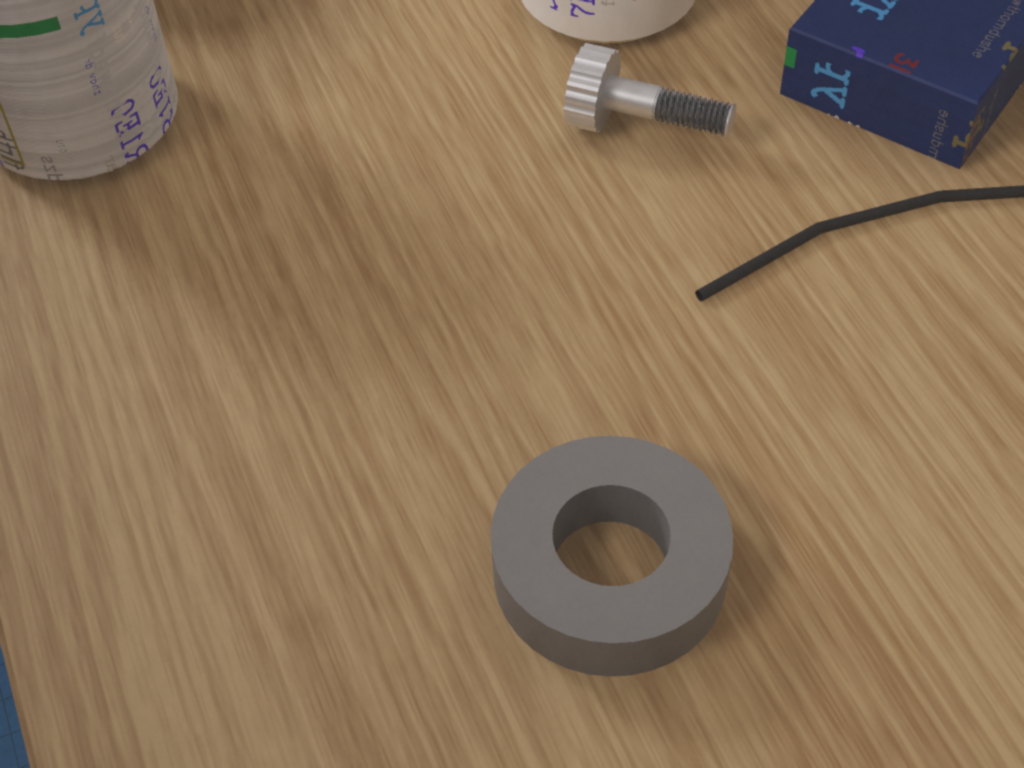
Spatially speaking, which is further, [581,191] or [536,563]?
[581,191]

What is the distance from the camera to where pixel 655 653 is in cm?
40.3

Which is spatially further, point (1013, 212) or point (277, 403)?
point (1013, 212)

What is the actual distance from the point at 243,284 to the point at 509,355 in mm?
92

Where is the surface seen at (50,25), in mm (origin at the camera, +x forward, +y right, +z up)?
(471, -142, 110)

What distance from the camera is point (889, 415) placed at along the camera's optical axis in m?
0.46

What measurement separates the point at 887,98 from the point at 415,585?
233 millimetres

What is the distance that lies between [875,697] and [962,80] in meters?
0.21

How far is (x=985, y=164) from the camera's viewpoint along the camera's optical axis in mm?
521

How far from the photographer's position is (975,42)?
513 millimetres

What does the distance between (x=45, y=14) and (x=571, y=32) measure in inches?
7.36

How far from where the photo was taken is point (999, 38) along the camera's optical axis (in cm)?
51.4

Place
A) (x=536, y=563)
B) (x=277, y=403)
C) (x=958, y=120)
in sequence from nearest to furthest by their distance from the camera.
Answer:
(x=536, y=563) → (x=277, y=403) → (x=958, y=120)

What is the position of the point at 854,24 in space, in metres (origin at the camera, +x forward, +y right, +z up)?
(0.520, 0.116, 0.122)

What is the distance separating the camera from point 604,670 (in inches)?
16.03

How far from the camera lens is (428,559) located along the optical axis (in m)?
0.43

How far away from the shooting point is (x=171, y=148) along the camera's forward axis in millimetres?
537

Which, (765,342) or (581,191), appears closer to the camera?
(765,342)

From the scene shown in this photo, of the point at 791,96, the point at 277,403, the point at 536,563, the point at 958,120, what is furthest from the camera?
the point at 791,96

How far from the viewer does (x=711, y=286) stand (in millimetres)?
486

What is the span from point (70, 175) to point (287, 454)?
139 millimetres

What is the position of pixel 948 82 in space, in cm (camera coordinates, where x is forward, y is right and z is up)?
(50.2, 14.3, 9.9)

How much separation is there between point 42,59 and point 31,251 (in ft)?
0.22
